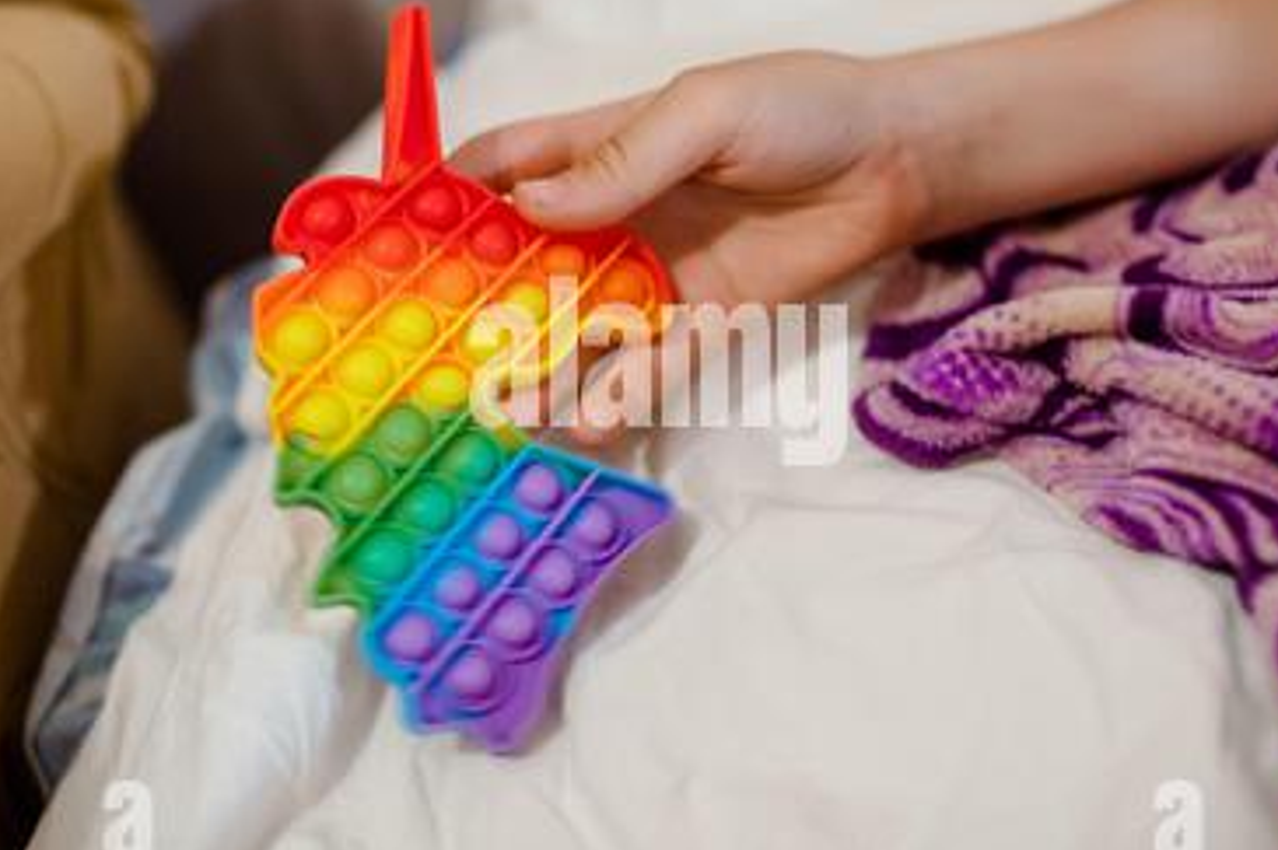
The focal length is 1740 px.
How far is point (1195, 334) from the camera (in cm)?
44.5
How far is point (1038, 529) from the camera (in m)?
0.438
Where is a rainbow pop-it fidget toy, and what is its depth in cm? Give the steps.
Location: (418, 428)
Endpoints: (397, 15), (495, 750)
Size in pixels = √((495 − 397)² + (750 − 15)²) = 742 px
Physical size ≈ 18.5 cm
Depth = focal length × physical size ÷ size in pixels = 1740 × 18.5 ÷ 742 = 43.4 cm
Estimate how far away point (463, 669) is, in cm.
42.2
